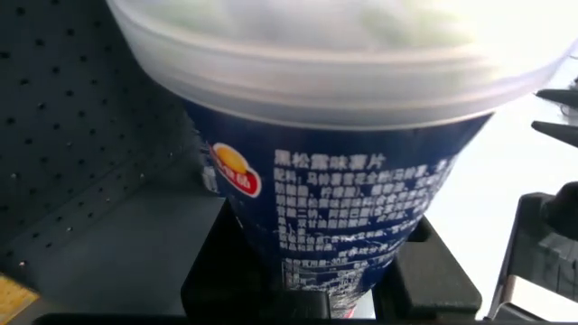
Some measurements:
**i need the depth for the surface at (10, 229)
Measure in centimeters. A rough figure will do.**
28 cm

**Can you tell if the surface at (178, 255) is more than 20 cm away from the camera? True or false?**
true

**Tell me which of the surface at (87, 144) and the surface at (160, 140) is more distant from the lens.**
the surface at (160, 140)

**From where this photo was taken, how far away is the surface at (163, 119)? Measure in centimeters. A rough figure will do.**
37 cm

